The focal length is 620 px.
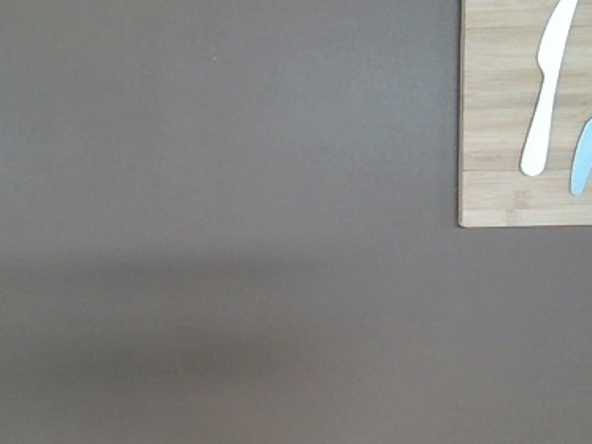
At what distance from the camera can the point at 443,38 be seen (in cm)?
60.9

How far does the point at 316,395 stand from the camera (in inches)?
25.25

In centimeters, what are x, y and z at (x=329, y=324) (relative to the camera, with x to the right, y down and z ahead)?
(3.4, 10.7, 63.5)

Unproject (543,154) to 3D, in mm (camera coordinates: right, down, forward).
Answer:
(238, -64, 601)

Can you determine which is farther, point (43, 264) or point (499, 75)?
point (43, 264)

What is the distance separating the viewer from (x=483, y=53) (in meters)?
0.600

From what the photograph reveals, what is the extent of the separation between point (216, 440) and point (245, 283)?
0.177 metres

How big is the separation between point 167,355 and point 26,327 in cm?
15.5

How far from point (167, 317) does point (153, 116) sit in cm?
20.6

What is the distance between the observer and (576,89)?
0.598 metres

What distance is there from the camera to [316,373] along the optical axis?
63.9 centimetres

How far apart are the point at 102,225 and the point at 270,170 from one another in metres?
0.183

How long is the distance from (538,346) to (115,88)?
0.506 meters

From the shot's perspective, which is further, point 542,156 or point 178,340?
point 178,340

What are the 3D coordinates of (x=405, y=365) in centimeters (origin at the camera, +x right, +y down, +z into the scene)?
(11.5, 15.1, 63.6)

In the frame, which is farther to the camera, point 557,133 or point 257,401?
point 257,401

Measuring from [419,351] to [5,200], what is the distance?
0.458 m

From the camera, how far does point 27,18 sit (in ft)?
2.030

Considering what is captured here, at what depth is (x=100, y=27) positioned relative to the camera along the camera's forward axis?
61.8cm

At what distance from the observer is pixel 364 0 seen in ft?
1.997

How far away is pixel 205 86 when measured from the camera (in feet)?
2.032
